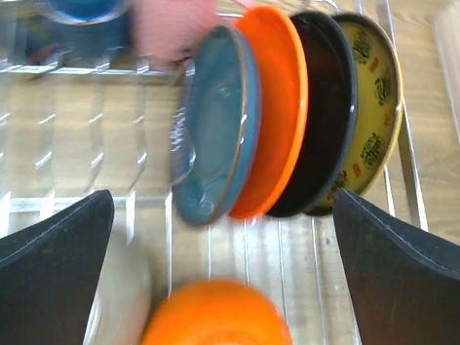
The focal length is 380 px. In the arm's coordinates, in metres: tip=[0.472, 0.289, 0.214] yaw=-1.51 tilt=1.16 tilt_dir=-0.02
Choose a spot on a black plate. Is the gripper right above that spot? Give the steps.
Black plate: at (333, 84)
Spot straight below the gripper: (198, 224)
Offset right in the picture ≈ 0.077 m
Offset up in the picture ≈ 0.079 m
Picture right, in the arm's axes = (cos(yaw), sin(yaw)) = (cos(-1.51), sin(-1.51)) = (0.061, -0.998)
Picture up, in the arm's axes = (-sin(yaw), cos(yaw)) = (0.998, 0.061)
Move = offset right × picture right + offset up × picture up = 0.077 × (0.061, -0.998) + 0.079 × (0.998, 0.061) = (0.084, -0.072) m
Goal = tip + move = (0.472, 0.289) + (0.084, -0.072) = (0.556, 0.217) m
Distance to move = √(0.084² + (-0.072)²) = 0.111 m
Lined up (within 0.02 m)? 0.111 ≥ 0.02, so no
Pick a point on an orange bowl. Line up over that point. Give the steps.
Orange bowl: at (218, 329)
Spot straight below the gripper: (198, 224)
Offset right in the picture ≈ 0.015 m
Offset up in the picture ≈ -0.066 m
Picture right, in the arm's axes = (cos(yaw), sin(yaw)) = (cos(-1.51), sin(-1.51)) = (0.061, -0.998)
Picture up, in the arm's axes = (-sin(yaw), cos(yaw)) = (0.998, 0.061)
Move = offset right × picture right + offset up × picture up = 0.015 × (0.061, -0.998) + (-0.066) × (0.998, 0.061) = (-0.065, -0.019) m
Goal = tip + move = (0.472, 0.289) + (-0.065, -0.019) = (0.407, 0.270) m
Distance to move = √((-0.065)² + (-0.019)²) = 0.068 m
Lined up before the move (within 0.02 m)? 0.068 ≥ 0.02, so no
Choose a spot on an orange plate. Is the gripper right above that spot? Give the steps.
Orange plate: at (268, 29)
Spot straight below the gripper: (198, 224)
Offset right in the picture ≈ 0.041 m
Offset up in the picture ≈ 0.123 m
Picture right, in the arm's axes = (cos(yaw), sin(yaw)) = (cos(-1.51), sin(-1.51)) = (0.061, -0.998)
Picture up, in the arm's axes = (-sin(yaw), cos(yaw)) = (0.998, 0.061)
Move = offset right × picture right + offset up × picture up = 0.041 × (0.061, -0.998) + 0.123 × (0.998, 0.061) = (0.125, -0.033) m
Goal = tip + move = (0.472, 0.289) + (0.125, -0.033) = (0.597, 0.256) m
Distance to move = √(0.125² + (-0.033)²) = 0.129 m
Lined up (within 0.02 m)? 0.129 ≥ 0.02, so no
